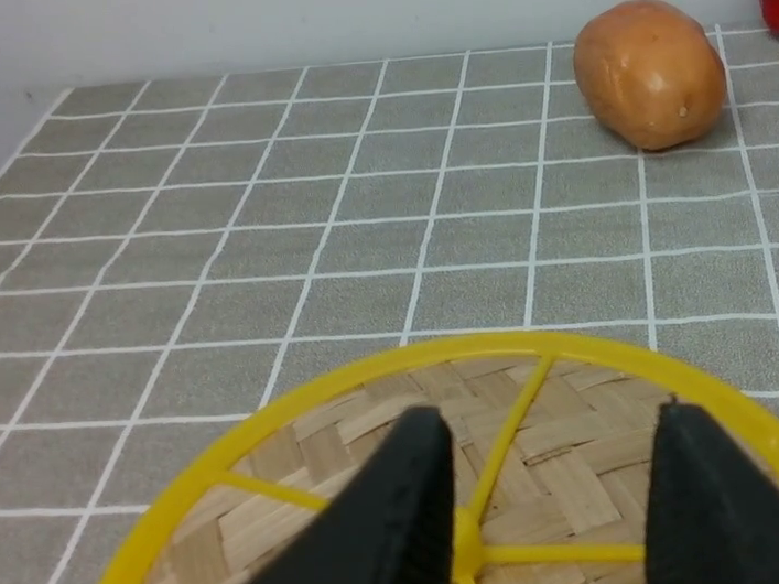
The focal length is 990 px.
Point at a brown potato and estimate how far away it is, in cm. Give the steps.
Location: (650, 73)
Edges: (616, 5), (684, 142)
Size in the image = sqrt((684 - 616)^2 + (142 - 5)^2) = 153 px
Actual size: about 7.2 cm
Distance = focal length * actual size / size in the image = 990 * 7.2 / 153 = 46.6 cm
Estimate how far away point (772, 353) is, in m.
0.338
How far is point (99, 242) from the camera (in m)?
0.459
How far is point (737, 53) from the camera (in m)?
0.522
